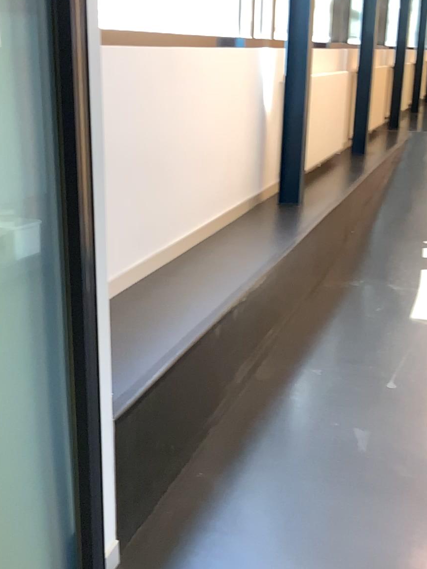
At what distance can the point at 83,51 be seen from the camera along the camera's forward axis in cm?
174

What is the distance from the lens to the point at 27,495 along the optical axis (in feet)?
6.13

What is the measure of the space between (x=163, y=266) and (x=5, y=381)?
2342 millimetres

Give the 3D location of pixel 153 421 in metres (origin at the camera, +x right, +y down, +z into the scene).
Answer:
(-0.21, 0.47, 2.68)

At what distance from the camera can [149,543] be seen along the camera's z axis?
251 cm

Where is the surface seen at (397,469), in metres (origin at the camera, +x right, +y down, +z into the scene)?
(0.70, 0.71, 3.03)

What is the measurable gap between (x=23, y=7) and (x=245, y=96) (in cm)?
356

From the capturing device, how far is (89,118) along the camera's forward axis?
2.02 m

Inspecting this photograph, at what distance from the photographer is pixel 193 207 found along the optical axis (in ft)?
14.7

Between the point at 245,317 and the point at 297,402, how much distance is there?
500 mm

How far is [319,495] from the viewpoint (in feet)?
9.32

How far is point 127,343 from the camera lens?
287 centimetres

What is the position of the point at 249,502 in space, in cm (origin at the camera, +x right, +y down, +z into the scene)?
(13, 78, 278)

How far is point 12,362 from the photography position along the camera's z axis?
175 centimetres

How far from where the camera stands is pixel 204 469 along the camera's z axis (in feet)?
9.86
